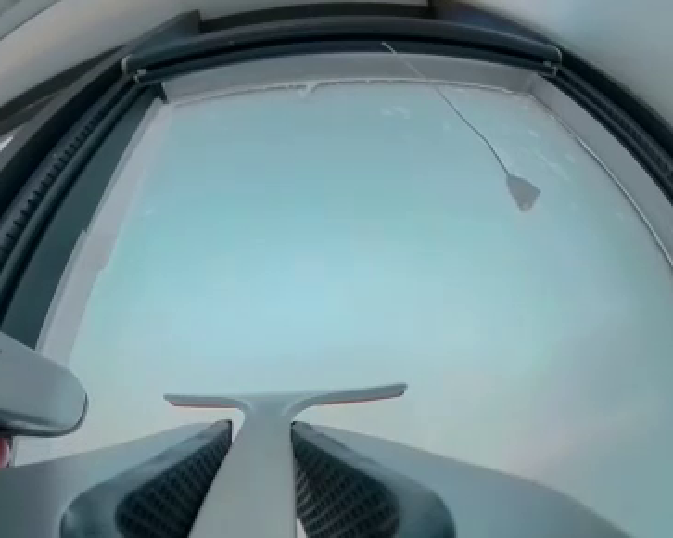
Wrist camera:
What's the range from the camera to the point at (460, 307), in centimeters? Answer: About 20.4 centimeters.
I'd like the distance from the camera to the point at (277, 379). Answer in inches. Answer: Somewhere near 6.5 inches.
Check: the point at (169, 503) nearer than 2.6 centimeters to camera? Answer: No.
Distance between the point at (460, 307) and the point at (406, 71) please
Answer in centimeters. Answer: That's roughly 47.2 centimeters.
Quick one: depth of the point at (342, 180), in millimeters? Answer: I'd say 307 millimeters.
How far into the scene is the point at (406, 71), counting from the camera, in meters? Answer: That's 0.473 meters.
